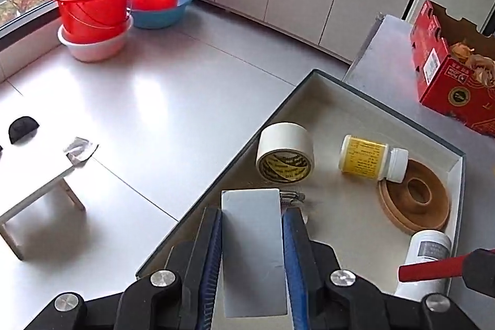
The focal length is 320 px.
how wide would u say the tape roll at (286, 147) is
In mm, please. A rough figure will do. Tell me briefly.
Around 44 millimeters across.
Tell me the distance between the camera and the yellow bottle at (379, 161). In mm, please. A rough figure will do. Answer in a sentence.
I'd estimate 264 millimeters.
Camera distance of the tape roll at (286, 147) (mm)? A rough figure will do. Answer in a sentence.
Its depth is about 245 millimeters.
